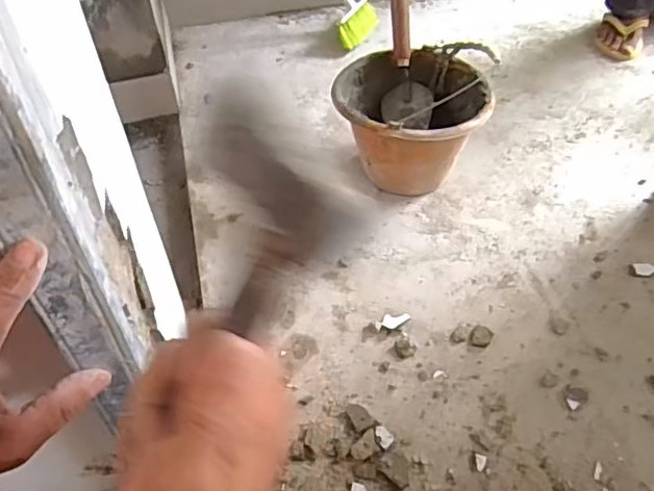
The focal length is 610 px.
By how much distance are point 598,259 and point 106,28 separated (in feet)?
2.939

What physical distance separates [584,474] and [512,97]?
73.5 centimetres

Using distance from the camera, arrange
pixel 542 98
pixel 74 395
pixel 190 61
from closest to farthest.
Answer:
pixel 74 395 < pixel 542 98 < pixel 190 61

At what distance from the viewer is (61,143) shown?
26.9 cm

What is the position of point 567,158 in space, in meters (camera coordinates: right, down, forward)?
(0.426, -0.154, 1.090)

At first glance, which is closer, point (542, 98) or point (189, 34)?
point (542, 98)

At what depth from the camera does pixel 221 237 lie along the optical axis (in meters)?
1.026

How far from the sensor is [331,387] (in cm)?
83.2

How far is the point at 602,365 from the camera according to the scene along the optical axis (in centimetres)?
82.3

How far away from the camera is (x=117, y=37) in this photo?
1.076m

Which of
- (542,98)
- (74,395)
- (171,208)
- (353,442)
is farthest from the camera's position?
(542,98)

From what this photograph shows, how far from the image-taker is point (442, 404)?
2.656 feet

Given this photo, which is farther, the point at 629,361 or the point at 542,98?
the point at 542,98

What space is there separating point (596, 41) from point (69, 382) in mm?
1282

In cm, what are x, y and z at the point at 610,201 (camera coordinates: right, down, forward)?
(46.7, -7.3, 101.1)

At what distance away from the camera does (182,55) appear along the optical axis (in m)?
1.367

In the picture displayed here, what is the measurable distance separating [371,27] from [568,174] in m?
0.575

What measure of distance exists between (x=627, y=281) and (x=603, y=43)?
2.027ft

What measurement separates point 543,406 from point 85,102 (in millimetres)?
664

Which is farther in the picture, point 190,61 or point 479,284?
point 190,61

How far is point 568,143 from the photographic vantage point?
1.111 metres

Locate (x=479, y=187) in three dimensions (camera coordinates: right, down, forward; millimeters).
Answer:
(261, -99, 1051)

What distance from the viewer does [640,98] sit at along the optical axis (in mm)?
1167
